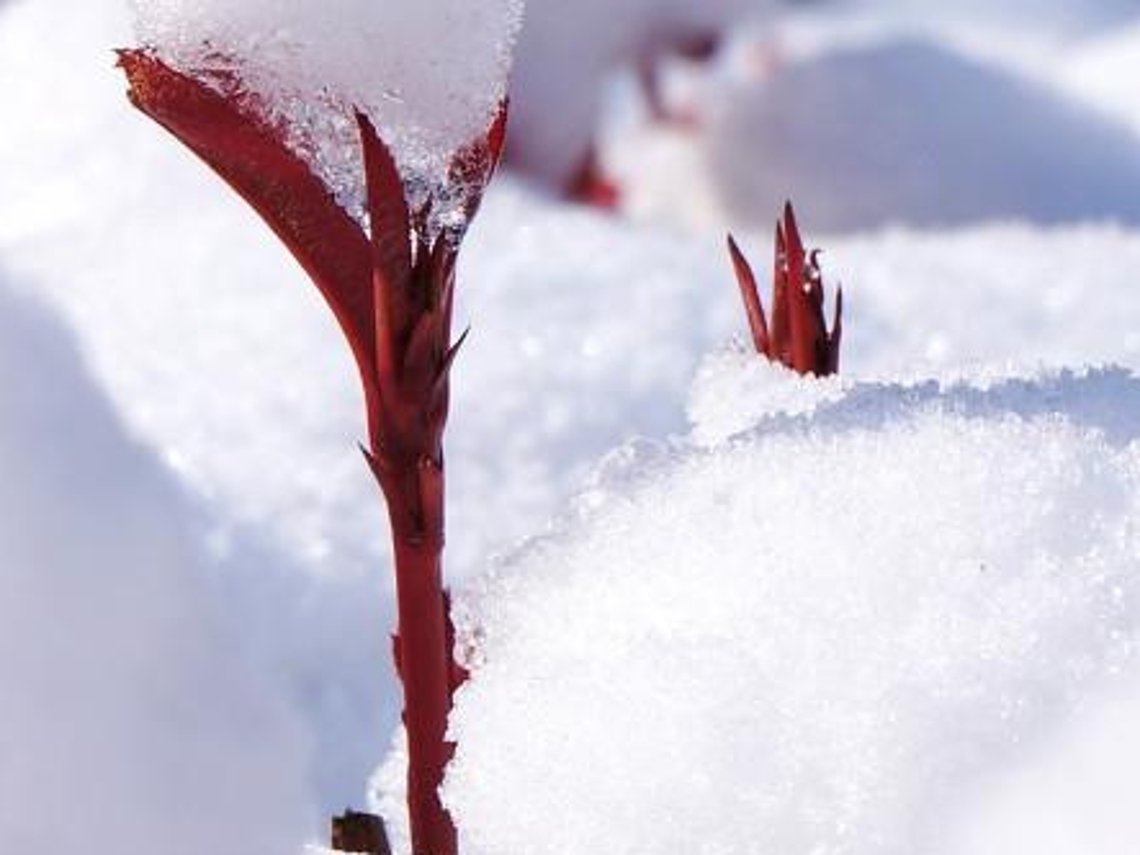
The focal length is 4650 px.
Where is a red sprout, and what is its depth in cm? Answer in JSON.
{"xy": [384, 351], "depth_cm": 30.0}
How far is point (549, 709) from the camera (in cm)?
28.3
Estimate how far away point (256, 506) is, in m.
0.397
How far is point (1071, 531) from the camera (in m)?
0.285
